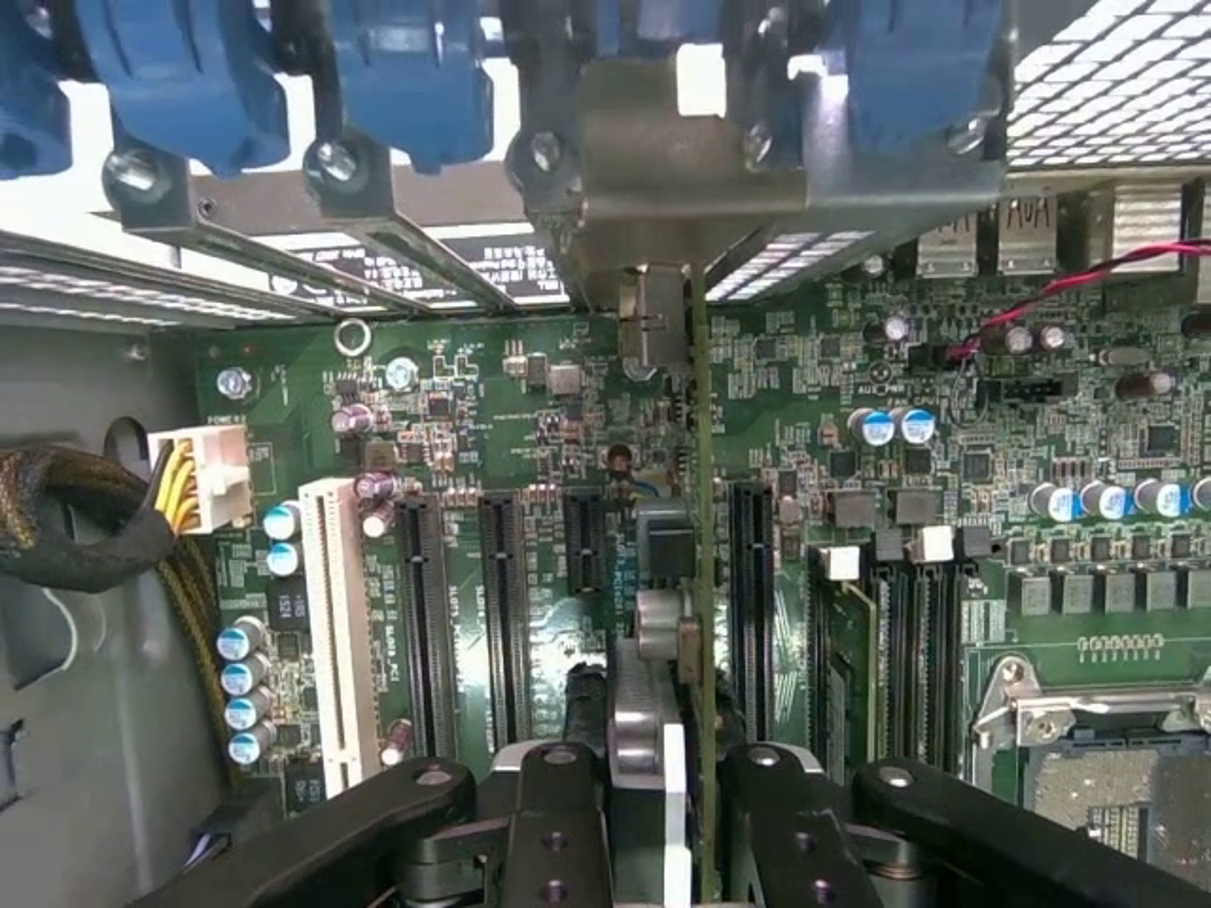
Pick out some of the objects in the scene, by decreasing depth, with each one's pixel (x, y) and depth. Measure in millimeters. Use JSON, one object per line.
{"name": "black memory slot", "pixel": [943, 657], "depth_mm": 187}
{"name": "green computer motherboard", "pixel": [894, 523], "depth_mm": 183}
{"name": "blue silver capacitor", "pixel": [245, 748], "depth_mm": 183}
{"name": "blue silver capacitor", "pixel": [241, 714], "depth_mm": 182}
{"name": "blue silver capacitor", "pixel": [239, 678], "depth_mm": 182}
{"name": "blue silver capacitor", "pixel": [239, 640], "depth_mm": 182}
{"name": "black expansion slot", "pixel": [419, 523], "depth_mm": 181}
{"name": "black memory slot", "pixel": [500, 515], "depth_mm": 181}
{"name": "black memory slot", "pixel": [750, 504], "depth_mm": 178}
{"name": "black expansion slot", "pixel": [583, 509], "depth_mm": 177}
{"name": "blue silver capacitor", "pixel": [916, 426], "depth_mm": 175}
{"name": "blue silver capacitor", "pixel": [869, 426], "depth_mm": 175}
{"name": "white expansion slot", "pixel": [332, 534], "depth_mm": 174}
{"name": "white power connector", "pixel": [222, 466], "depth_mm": 171}
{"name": "black cable bundle", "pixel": [35, 481], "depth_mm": 128}
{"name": "red black wire", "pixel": [1193, 246], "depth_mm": 127}
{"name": "blue plastic clip", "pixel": [413, 78], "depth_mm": 61}
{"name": "blue plastic clip", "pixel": [914, 69], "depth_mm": 60}
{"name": "blue plastic clip", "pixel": [184, 78], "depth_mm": 60}

